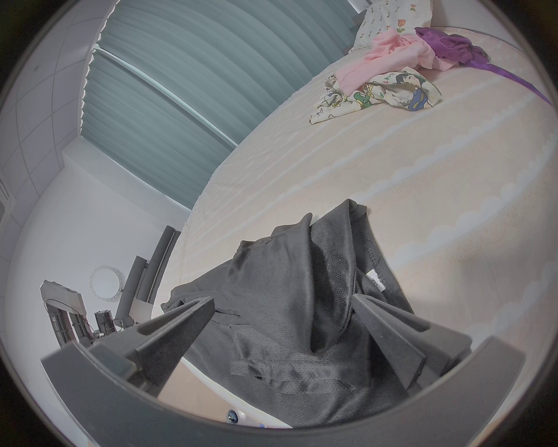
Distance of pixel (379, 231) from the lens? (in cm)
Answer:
Approx. 12.2 cm.
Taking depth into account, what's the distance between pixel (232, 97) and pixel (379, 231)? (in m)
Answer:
Approx. 1.683 m.
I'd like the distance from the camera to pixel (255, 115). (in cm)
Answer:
Approx. 130.6 cm.
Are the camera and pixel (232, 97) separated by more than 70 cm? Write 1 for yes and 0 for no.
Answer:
1
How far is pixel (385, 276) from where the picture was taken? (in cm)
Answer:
Approx. 10.0 cm.
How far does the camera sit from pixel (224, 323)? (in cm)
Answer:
Approx. 18.0 cm.
